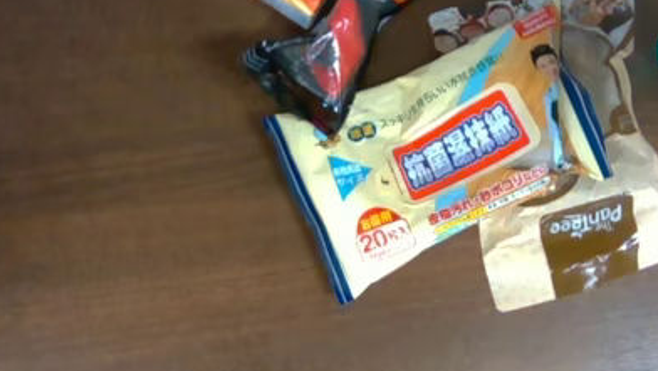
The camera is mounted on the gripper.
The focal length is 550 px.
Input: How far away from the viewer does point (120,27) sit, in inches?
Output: around 15.4in
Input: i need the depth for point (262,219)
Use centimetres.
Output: around 38.1cm
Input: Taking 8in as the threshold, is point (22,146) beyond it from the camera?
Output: yes
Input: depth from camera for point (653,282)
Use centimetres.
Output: around 40.7cm
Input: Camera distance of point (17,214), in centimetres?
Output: around 36.5cm
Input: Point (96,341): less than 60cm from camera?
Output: yes
